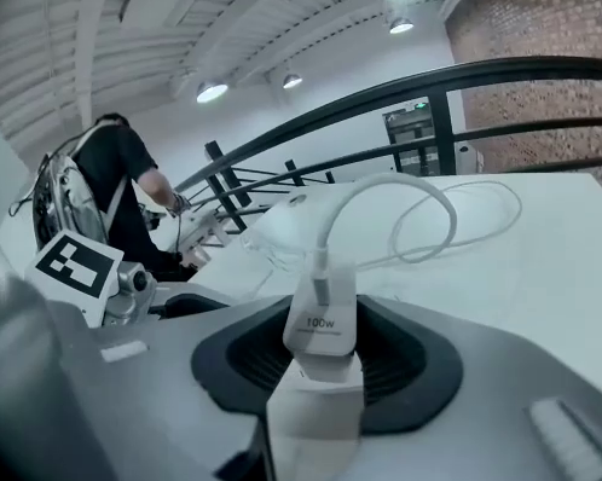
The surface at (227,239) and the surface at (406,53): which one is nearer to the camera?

the surface at (227,239)

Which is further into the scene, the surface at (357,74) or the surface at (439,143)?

the surface at (357,74)

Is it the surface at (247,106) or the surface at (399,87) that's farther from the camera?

the surface at (247,106)

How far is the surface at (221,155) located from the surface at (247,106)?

about 2.89 m

